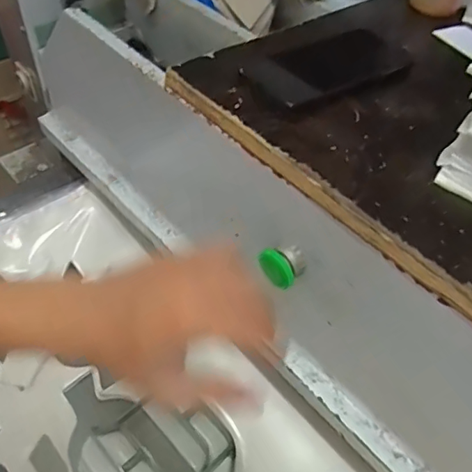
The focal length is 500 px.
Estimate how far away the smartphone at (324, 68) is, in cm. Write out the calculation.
Edges: (261, 89), (402, 48)
Real size across the view ≈ 13.6 cm
Size in pixels = √((402 − 261)² + (89 − 48)²) = 147 px
Distance from the camera = focal length × real size / size in pixels = 500 × 13.6 / 147 = 46.3 cm
